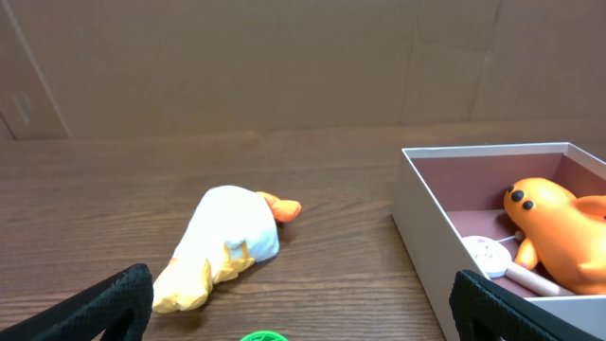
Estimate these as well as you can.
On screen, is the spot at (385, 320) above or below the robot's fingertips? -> below
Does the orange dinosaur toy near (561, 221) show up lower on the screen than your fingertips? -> no
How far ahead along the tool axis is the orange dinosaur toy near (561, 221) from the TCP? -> approx. 163 millimetres
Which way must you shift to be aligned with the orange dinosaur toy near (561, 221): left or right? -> right
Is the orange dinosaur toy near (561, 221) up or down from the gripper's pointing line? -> down
